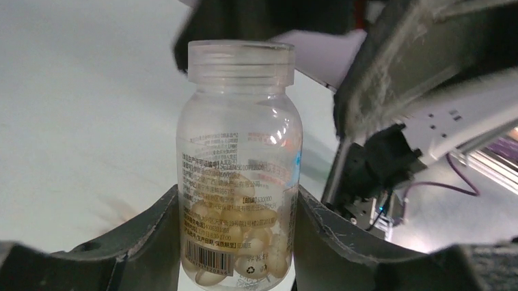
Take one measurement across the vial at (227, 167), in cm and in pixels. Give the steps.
Actual size ≈ 4.5 cm
Endpoints: (178, 165), (298, 171)
Size in the image = √((298 − 178)² + (171 − 165)²) = 120 px
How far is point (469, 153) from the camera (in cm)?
72.1
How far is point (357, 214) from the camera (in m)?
0.51
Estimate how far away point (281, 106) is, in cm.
10.3
